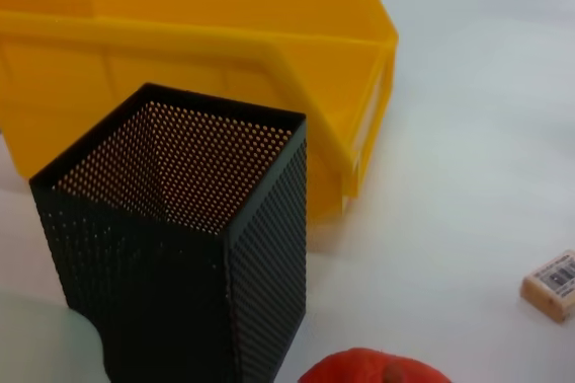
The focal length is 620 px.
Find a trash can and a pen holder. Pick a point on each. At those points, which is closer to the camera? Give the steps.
Trash can: at (180, 28), depth ≈ 27.1 cm
Pen holder: at (190, 242), depth ≈ 18.0 cm
Compare the depths: 18.0 < 27.1
Answer: pen holder
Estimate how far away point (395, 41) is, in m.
0.375
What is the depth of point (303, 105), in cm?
26.3
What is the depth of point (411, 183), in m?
0.361
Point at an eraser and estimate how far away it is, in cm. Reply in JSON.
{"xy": [553, 281], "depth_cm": 27.6}
